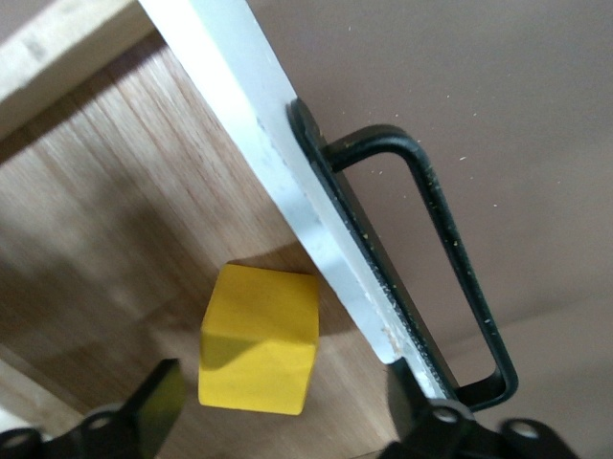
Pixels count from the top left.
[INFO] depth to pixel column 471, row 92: 26.2cm.
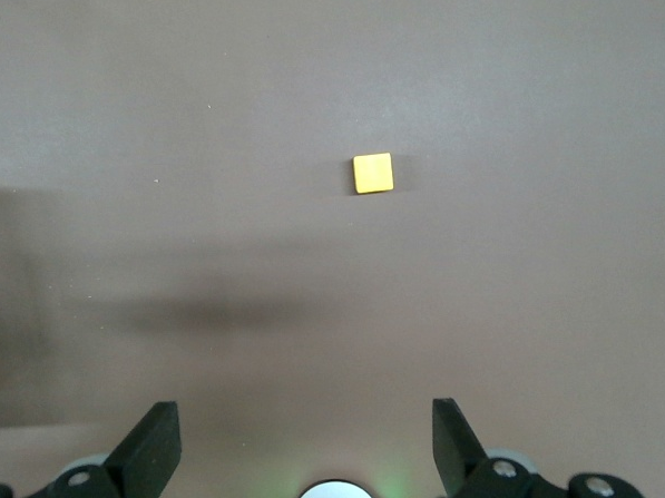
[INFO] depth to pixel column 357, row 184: 60.1cm.
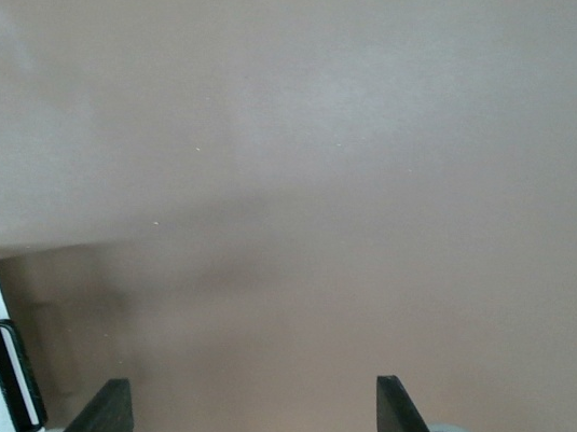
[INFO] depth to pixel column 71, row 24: 62.0cm.
